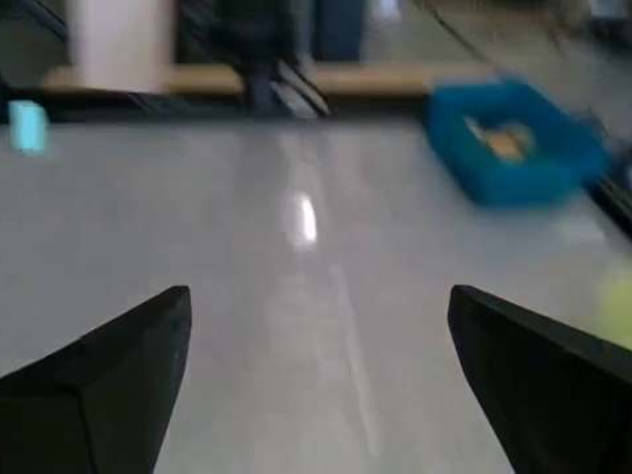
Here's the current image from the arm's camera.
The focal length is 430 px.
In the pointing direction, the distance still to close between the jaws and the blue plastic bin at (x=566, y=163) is 316 millimeters.
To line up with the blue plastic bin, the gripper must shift right.
